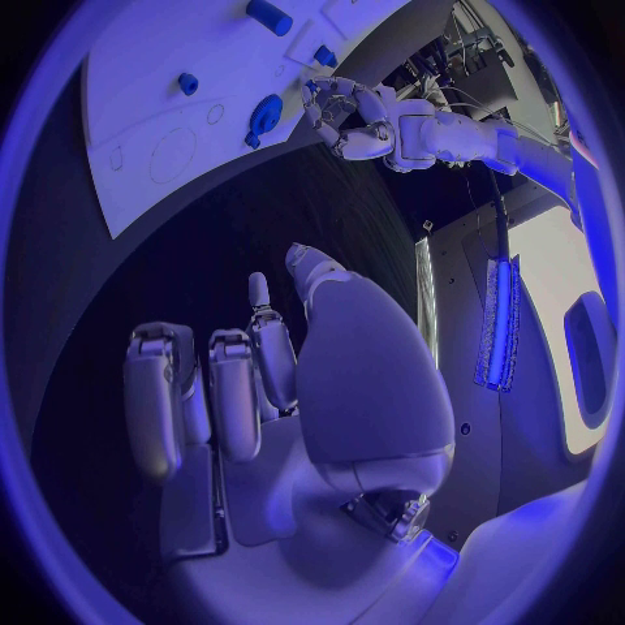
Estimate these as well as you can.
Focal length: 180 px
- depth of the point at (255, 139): 240 millimeters.
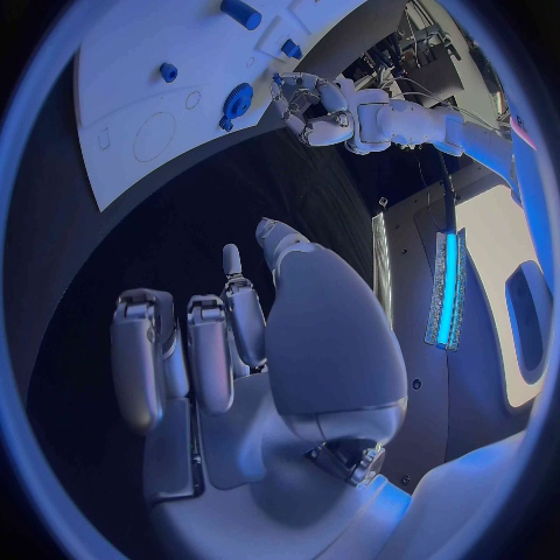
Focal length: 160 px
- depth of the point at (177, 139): 191 millimeters.
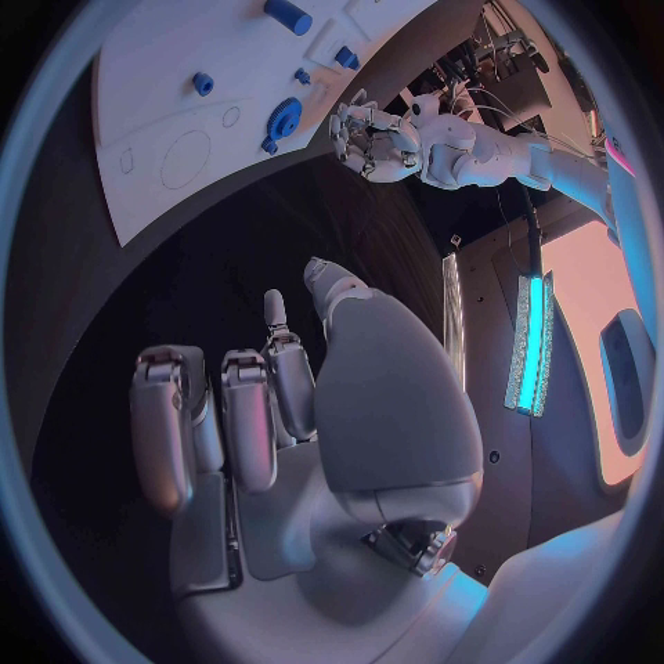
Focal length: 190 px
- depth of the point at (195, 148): 153 millimeters.
